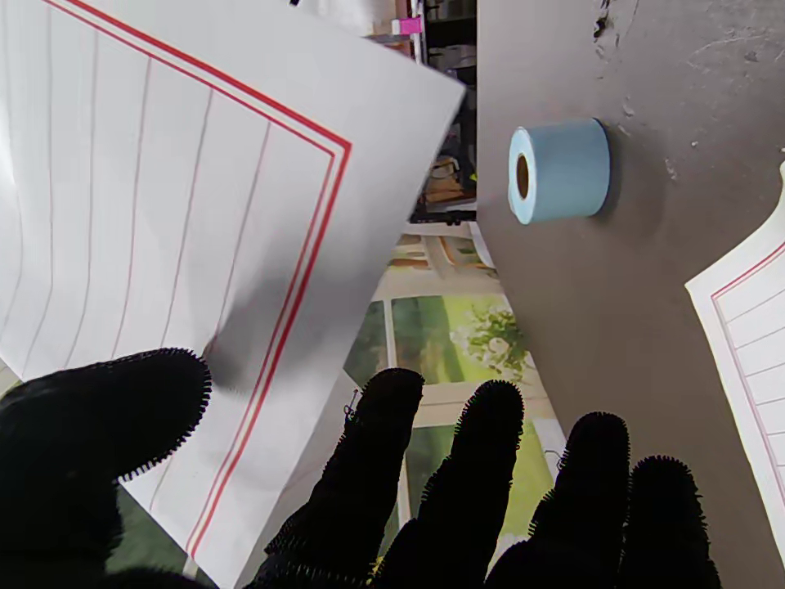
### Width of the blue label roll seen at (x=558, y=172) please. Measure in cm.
9.3 cm

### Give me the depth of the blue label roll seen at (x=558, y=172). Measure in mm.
370 mm

